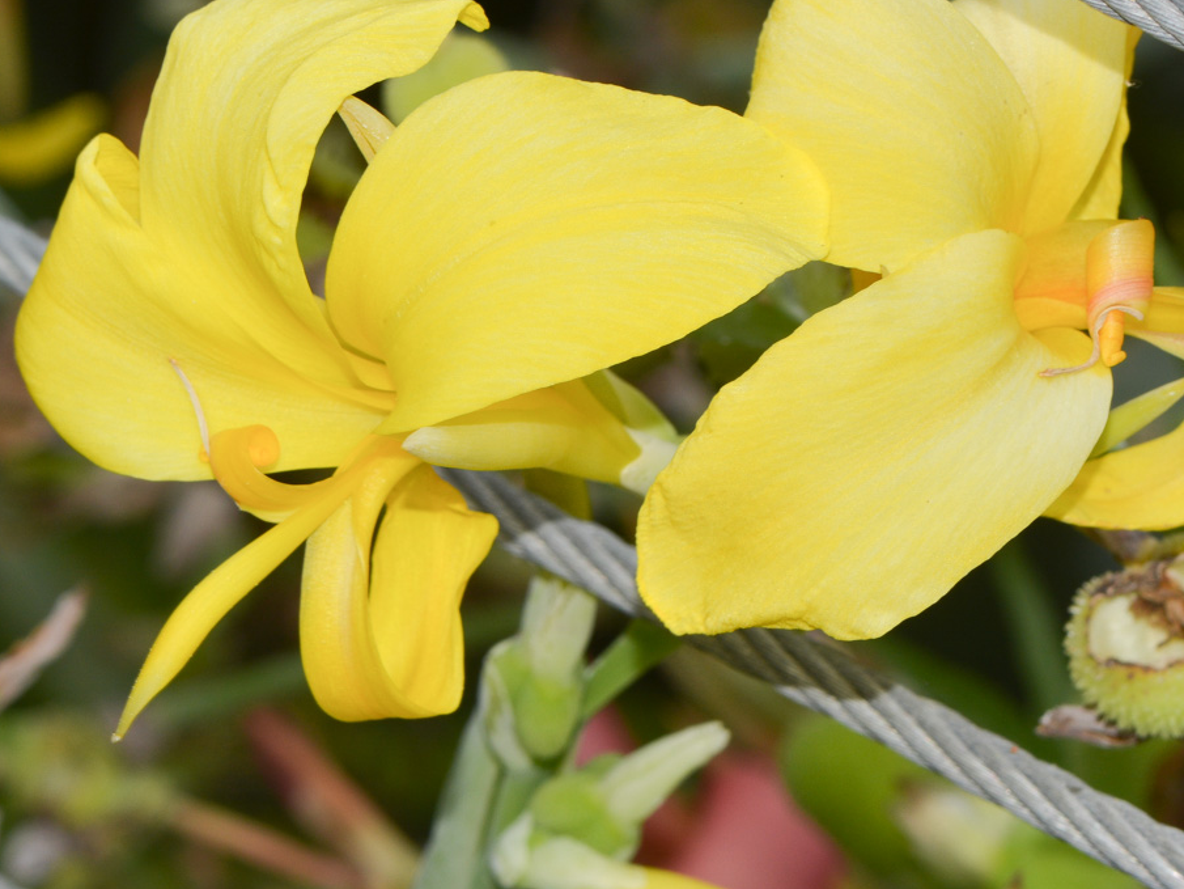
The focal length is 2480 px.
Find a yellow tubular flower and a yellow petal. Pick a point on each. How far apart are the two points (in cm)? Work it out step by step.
Yellow tubular flower: at (954, 321), depth ≈ 18.8 cm
Yellow petal: at (556, 235), depth ≈ 19.1 cm
Offset across the image ≈ 3.1 cm
Depth offset = 19.1 - 18.8 = 0.3 cm
Straight-line distance = √(offset across the image² + depth offset²) = √(3.1² + 0.3²) = 3.1 cm
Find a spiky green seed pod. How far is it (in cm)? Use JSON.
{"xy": [1176, 633], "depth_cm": 21.2}
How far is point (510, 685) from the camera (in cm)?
22.7
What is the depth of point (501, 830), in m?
0.233
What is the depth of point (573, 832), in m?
0.228
